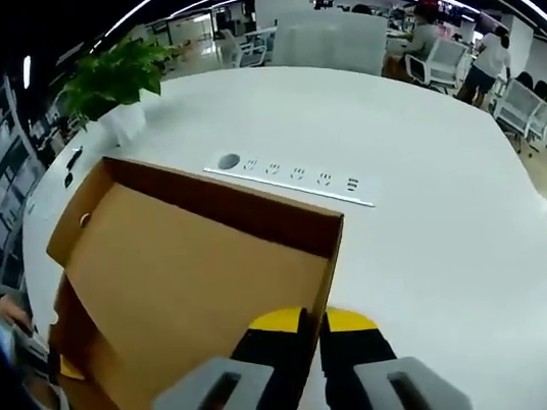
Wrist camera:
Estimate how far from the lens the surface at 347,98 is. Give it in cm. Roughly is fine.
48cm

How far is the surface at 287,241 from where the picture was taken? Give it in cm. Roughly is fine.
16cm

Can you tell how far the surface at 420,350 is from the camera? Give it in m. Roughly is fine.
0.15m

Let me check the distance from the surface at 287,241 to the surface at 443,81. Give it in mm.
2504mm

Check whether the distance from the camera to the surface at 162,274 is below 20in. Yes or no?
yes

